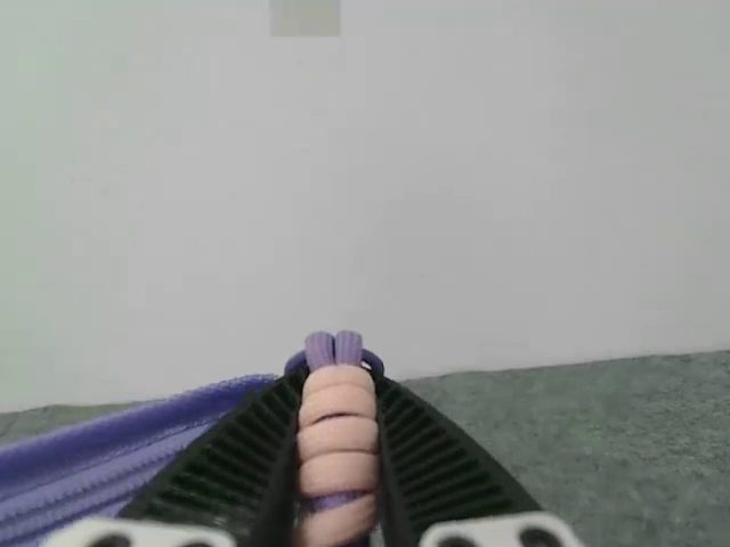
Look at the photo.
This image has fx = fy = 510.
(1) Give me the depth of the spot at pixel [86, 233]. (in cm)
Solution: 46.2 centimetres
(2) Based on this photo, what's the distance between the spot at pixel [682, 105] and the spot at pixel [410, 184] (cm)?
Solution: 25.4 centimetres
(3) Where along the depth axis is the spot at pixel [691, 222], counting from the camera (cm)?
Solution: 49.4 centimetres
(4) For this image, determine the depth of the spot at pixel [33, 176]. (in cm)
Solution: 44.5 centimetres
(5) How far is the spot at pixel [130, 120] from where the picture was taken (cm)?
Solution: 43.8 centimetres
